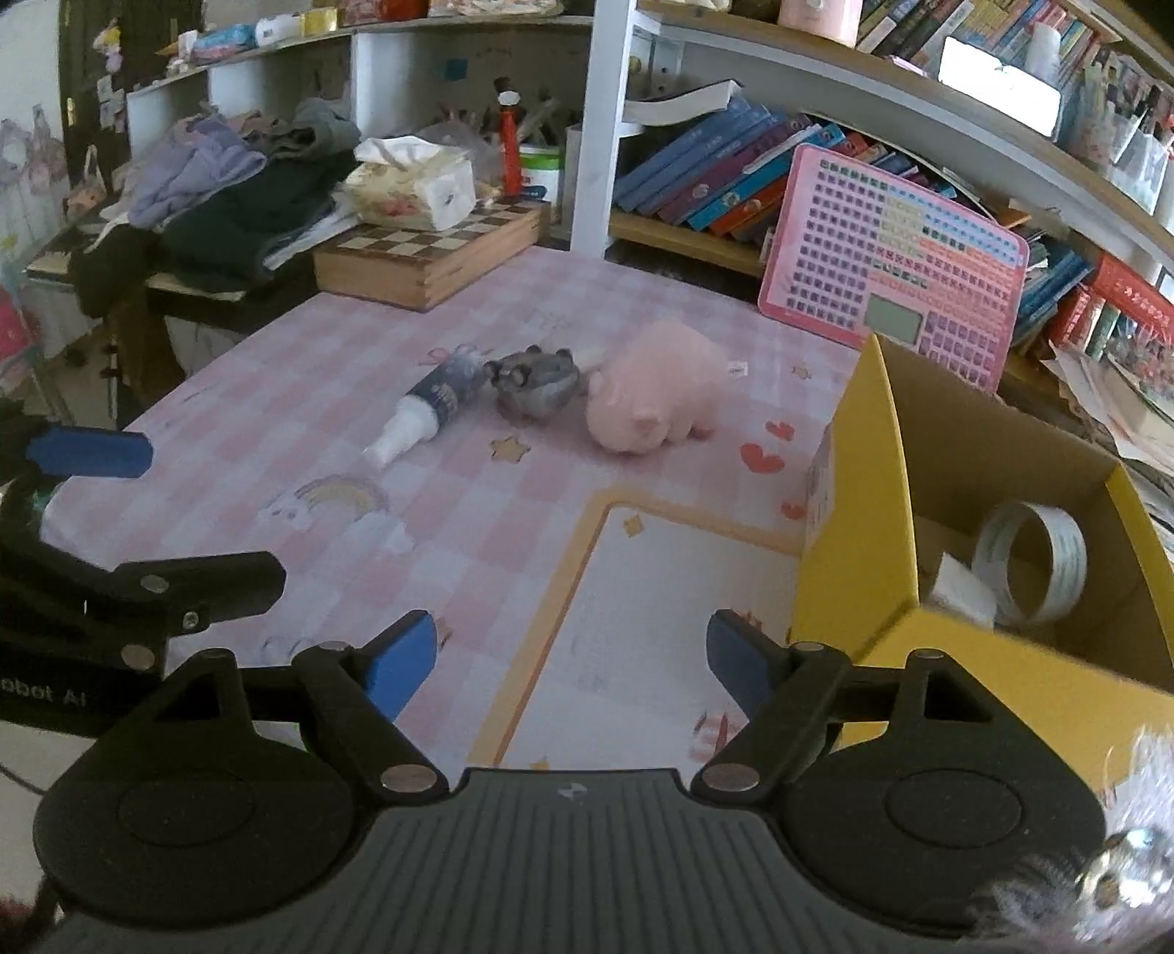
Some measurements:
Of the small grey plush toy and the pink plush, the more compact one in real life is the small grey plush toy.
The horizontal direction the pink plush must move in the image to reach the yellow cardboard box at pixel 919,455 is right.
For the small grey plush toy to get to the yellow cardboard box at pixel 919,455, it must be dragged across the image to the right.
